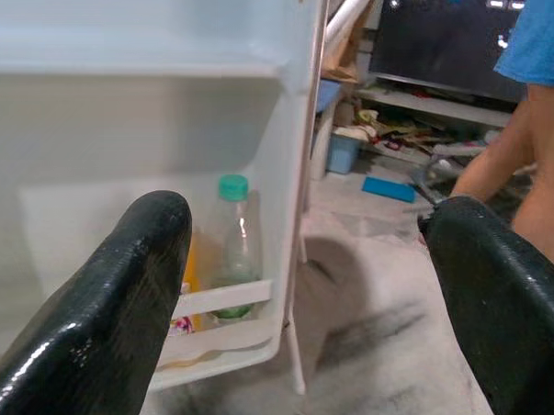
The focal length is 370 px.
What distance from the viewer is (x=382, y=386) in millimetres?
759

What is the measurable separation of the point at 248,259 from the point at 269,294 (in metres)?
0.044

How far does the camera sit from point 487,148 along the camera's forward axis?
100.1 cm

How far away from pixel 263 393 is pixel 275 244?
18.62 inches

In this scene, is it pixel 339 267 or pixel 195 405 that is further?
pixel 339 267

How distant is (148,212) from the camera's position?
0.083 metres

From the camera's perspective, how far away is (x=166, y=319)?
8.4 cm

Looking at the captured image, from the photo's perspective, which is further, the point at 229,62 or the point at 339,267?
the point at 339,267

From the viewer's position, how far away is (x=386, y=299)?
0.961 metres

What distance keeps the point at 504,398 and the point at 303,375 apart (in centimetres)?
75.3

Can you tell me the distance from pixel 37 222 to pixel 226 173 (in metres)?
0.186

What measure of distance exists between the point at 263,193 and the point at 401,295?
2.486 ft

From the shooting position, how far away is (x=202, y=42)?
286mm

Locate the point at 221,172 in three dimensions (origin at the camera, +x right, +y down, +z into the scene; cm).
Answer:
(-5.7, -3.6, 38.0)

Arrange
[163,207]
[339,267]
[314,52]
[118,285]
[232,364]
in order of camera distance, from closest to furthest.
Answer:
[118,285], [163,207], [314,52], [232,364], [339,267]

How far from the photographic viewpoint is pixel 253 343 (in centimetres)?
41.5

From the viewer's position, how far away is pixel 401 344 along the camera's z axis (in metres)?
0.852

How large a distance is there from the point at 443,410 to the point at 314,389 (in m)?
0.262

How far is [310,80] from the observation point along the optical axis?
0.285 metres

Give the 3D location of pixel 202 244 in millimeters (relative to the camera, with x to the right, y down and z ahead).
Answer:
(-81, 41, 402)

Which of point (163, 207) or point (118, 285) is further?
point (163, 207)

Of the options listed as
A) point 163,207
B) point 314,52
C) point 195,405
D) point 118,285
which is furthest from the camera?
point 195,405

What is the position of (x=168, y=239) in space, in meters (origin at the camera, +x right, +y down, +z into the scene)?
(-0.024, 0.007, 0.081)
